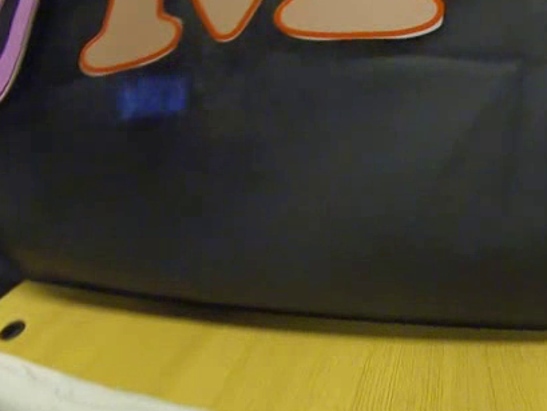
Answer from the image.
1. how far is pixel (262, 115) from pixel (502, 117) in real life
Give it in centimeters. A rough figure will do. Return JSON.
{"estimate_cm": 22}
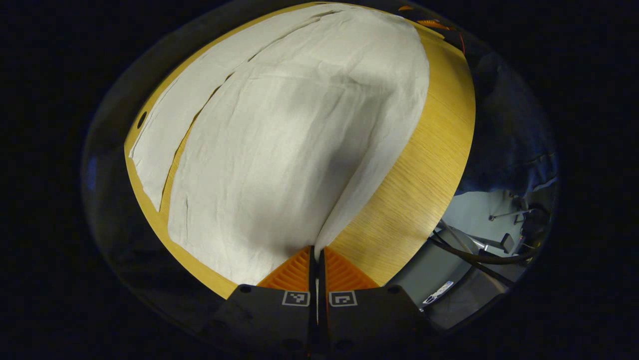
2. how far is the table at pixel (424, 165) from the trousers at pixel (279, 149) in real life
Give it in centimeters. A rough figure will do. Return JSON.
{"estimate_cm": 14}
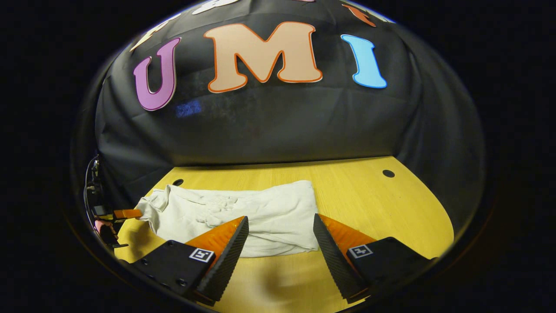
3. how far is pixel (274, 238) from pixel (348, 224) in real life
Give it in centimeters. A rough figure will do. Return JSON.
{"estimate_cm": 18}
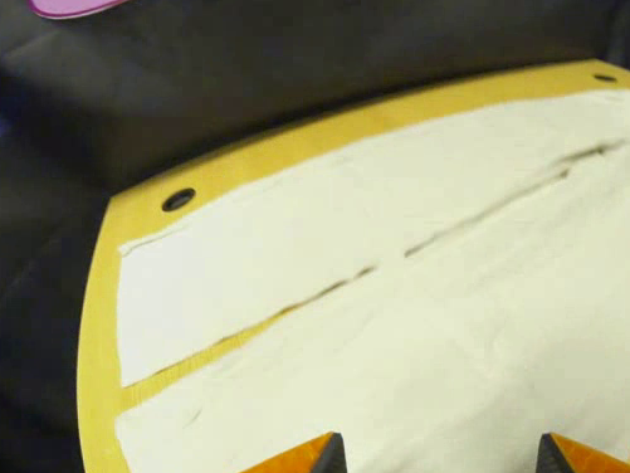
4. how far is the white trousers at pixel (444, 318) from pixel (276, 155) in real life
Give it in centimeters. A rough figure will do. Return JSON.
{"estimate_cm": 38}
